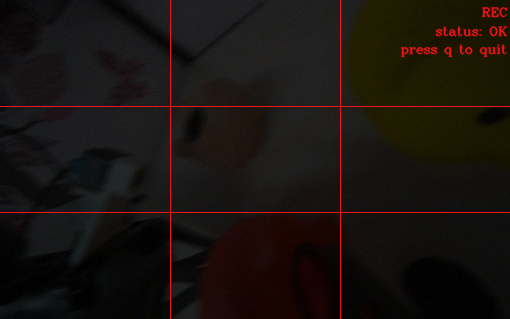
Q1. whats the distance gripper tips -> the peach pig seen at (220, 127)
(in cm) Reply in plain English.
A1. I'd put it at 13.9 centimetres.

